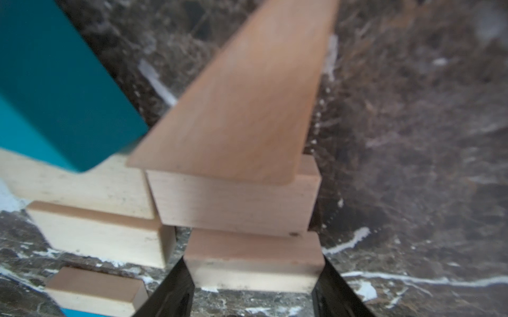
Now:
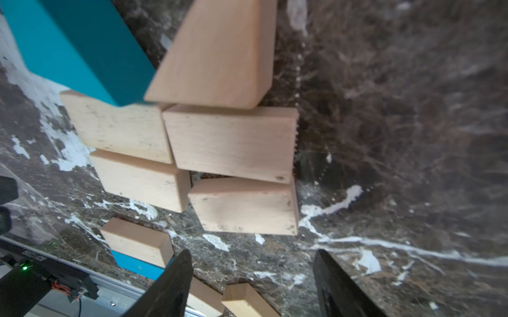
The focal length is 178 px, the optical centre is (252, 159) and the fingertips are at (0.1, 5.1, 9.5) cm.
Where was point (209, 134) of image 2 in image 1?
[210, 190]
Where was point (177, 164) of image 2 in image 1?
[162, 220]
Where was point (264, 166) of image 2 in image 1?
[276, 223]
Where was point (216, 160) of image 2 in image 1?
[215, 216]
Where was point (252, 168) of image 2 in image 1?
[261, 225]
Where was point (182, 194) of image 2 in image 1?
[166, 248]
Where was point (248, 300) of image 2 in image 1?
out of view
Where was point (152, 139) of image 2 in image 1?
[127, 193]
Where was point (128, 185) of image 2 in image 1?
[88, 241]
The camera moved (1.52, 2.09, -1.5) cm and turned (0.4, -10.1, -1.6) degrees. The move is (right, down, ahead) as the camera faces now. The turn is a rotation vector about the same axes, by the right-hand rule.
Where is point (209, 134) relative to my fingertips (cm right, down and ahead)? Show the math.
Same point in image 1: (210, 190)
Lens distortion: small
Without the rotation = (210, 190) rotated by (-0.4, 10.1, 1.6) degrees = (241, 190)
Parallax in y = 190 - 134 = 56 px
Pixels from centre = 190 - 159 = 31 px
Depth = (focal length * move down - pixels from centre * move ahead) / parallax = (178 * 2.09 - 31 * (-1.5)) / 56 = (372.02 - (-46.5)) / 56 = 418.52 / 56 = 7.5 cm
Right of the camera = (x - centre x) * depth / focal length = (209 - 252) * 7.5 / 178 = -1.8 cm
Down from the camera = (y - centre y) * depth / focal length = (134 - 159) * 7.5 / 178 = -1.1 cm
From the fingertips = (right, down, depth) - fingertips = (-1.8, -1.1, 7.5) - (0.1, 5.1, 9.5) = (-1.9, -6.2, -2.0) cm
Between the fingers? no
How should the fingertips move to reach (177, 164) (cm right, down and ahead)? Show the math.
Same point in image 1: (162, 220)
Lens distortion: small
Without the rotation = (162, 220) rotated by (-0.4, 10.1, 1.6) degrees = (197, 215)
Parallax in y = 215 - 164 = 51 px
Pixels from centre = 215 - 159 = 56 px
Depth = (focal length * move down - pixels from centre * move ahead) / parallax = (178 * 2.09 - 56 * (-1.5)) / 51 = (372.02 - (-84)) / 51 = 456.02 / 51 = 8.9 cm
Right of the camera = (x - centre x) * depth / focal length = (177 - 252) * 8.9 / 178 = -3.8 cm
Down from the camera = (y - centre y) * depth / focal length = (164 - 159) * 8.9 / 178 = 0.2 cm
From the fingertips = (right, down, depth) - fingertips = (-3.8, 0.2, 8.9) - (0.1, 5.1, 9.5) = (-3.9, -4.9, -0.6) cm
Between the fingers? no
